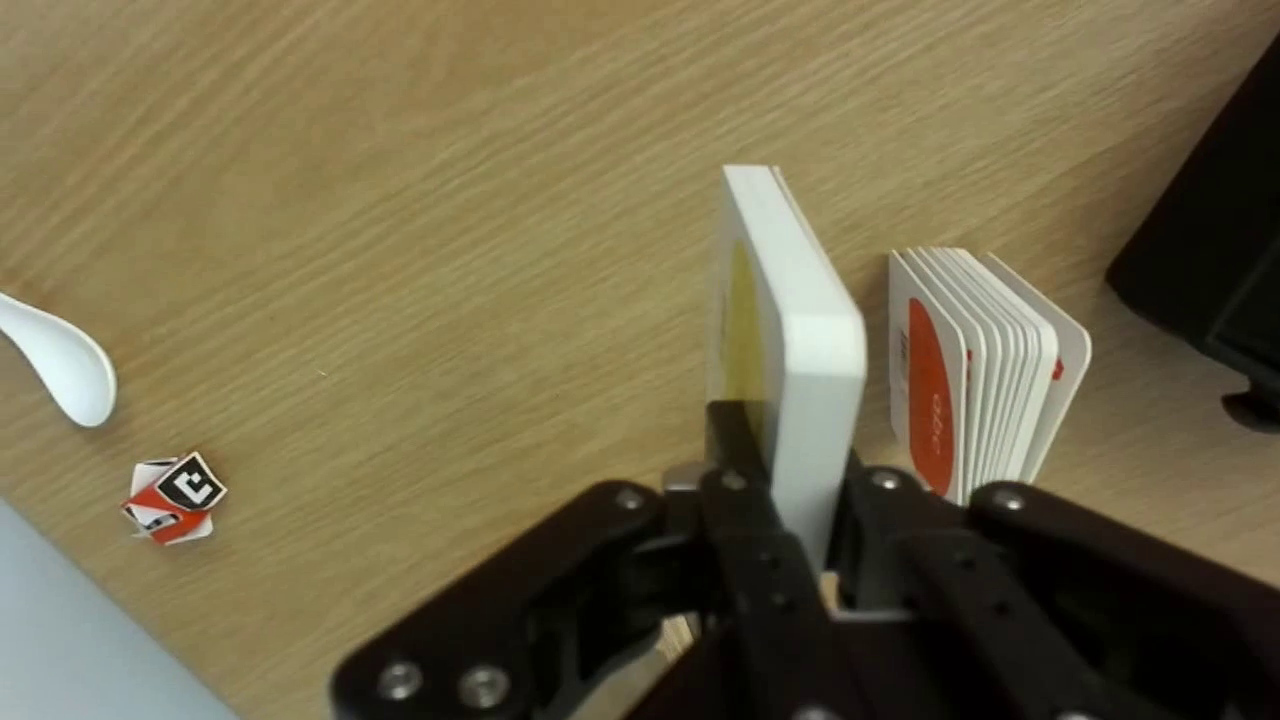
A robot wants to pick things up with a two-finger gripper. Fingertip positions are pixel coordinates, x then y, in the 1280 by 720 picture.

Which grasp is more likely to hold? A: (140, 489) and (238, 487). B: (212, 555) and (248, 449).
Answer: A

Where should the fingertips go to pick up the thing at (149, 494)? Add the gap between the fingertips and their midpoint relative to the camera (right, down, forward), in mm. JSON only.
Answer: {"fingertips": [[136, 447], [220, 533]], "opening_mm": 63, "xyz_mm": [-246, 68, 393]}

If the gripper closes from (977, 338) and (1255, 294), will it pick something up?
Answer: No

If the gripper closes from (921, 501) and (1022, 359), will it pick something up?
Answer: No

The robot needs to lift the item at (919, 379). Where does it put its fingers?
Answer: [[868, 389], [1091, 402]]

